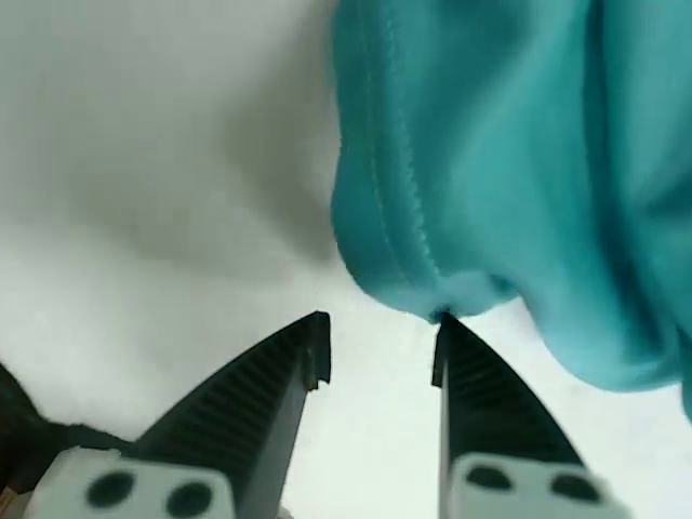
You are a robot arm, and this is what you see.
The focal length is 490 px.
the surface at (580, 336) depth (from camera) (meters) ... 0.13
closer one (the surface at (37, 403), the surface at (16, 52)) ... surface at (16, 52)
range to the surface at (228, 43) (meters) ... 0.10
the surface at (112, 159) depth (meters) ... 0.12
